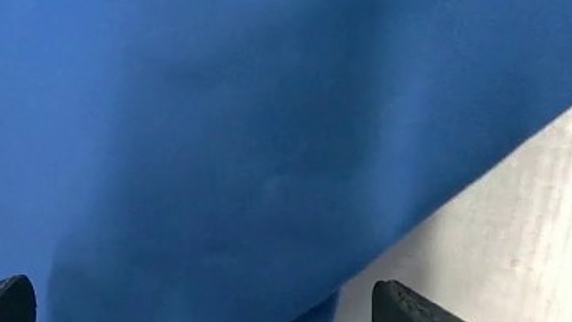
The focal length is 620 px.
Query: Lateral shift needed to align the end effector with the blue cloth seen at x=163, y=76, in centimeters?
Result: Roughly 1.0 centimeters left for the blue cloth seen at x=163, y=76.
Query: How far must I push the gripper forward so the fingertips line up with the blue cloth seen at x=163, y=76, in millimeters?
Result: 38 millimeters ahead.
